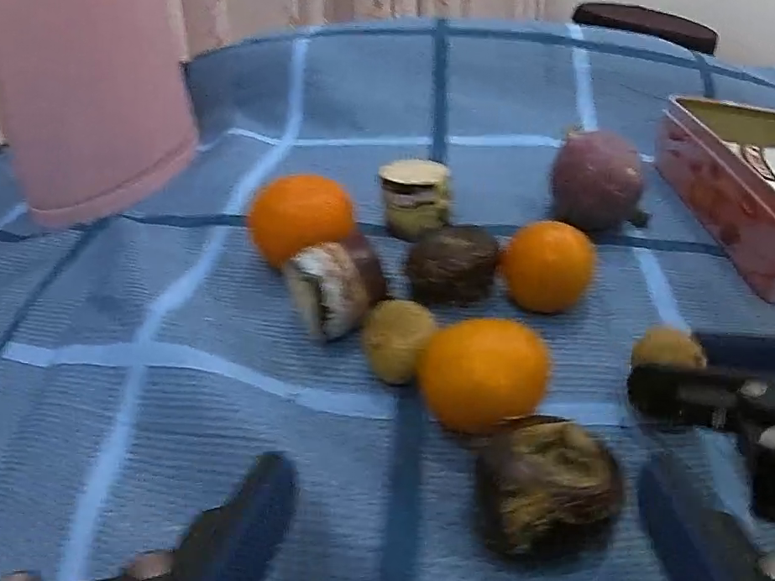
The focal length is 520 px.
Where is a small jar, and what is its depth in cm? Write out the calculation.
Position in the image: (417, 199)
Opposite edges: (384, 204), (450, 193)
Apparent span = √((450 − 384)² + (204 − 193)²) = 67 px
Physical span ≈ 3.0 cm
Depth = focal length × physical span ÷ apparent span = 520 × 3.0 ÷ 67 = 23.3 cm
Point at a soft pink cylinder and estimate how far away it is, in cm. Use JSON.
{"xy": [81, 55], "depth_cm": 20.0}
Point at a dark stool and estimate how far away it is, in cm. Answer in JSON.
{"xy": [623, 18], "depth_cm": 171.0}
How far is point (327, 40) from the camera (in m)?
0.34
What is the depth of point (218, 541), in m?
0.08
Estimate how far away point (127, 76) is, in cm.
23.0
